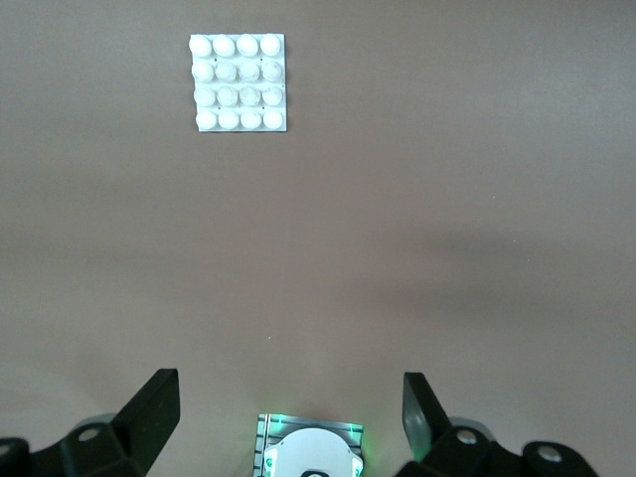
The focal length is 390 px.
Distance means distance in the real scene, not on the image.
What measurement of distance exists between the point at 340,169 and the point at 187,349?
40.6 cm

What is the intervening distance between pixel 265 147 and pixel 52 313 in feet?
1.542

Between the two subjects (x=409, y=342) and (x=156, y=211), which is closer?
(x=156, y=211)

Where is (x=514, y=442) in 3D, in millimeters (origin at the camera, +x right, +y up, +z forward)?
(360, -377, 708)

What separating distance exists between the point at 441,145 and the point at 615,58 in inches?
9.99

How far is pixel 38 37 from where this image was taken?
0.529m

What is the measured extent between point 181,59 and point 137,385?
557mm

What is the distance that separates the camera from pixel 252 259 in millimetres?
618

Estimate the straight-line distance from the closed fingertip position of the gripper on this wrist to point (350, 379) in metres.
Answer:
0.550

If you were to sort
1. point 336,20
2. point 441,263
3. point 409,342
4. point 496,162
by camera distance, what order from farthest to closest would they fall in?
point 409,342
point 441,263
point 496,162
point 336,20

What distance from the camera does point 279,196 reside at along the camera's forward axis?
587mm

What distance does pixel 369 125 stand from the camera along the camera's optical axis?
553 millimetres

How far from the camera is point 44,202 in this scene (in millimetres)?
597

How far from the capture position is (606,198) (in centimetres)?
57.4

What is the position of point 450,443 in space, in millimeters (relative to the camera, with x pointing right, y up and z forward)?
(35, -55, 103)

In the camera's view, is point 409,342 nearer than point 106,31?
No

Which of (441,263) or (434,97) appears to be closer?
(434,97)

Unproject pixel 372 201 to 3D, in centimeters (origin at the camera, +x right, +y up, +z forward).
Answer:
(7.8, 5.9, 58.5)

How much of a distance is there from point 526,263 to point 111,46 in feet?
2.278

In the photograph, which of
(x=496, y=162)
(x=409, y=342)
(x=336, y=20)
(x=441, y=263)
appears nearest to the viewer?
(x=336, y=20)

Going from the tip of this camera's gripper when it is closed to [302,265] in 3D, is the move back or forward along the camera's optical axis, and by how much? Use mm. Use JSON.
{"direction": "forward", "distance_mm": 455}

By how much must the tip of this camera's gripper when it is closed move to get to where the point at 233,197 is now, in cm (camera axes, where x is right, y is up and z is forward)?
(-12.3, 12.5, 42.5)

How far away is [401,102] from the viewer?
543mm

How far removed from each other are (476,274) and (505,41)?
13.39 inches

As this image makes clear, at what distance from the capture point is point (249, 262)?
0.619 m

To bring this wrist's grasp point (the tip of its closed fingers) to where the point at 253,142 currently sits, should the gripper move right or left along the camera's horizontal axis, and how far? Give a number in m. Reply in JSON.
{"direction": "left", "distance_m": 0.087}

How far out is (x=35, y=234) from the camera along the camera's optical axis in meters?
0.612
